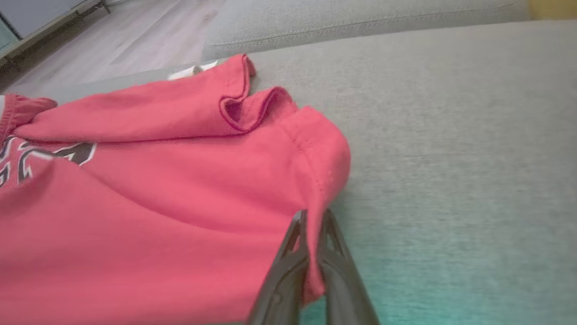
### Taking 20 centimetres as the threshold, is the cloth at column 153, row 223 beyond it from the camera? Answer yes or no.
No.

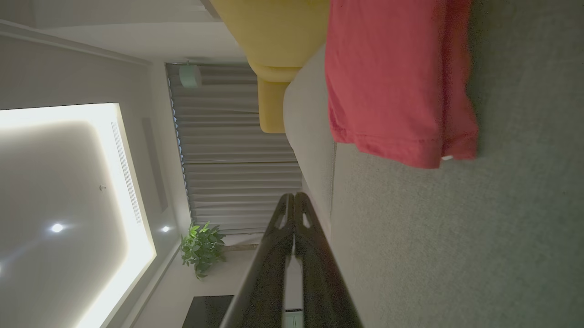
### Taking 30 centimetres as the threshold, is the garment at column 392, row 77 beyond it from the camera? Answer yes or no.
No.

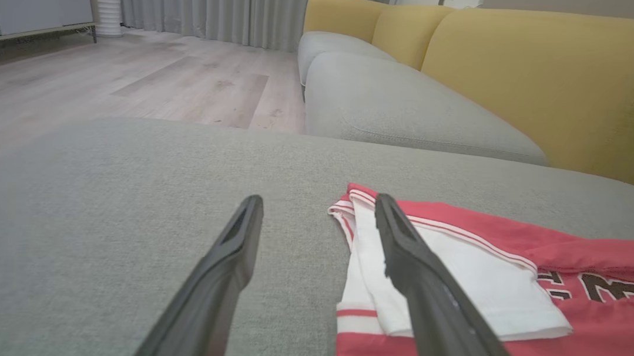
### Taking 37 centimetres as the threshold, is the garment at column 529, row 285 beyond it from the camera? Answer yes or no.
No.

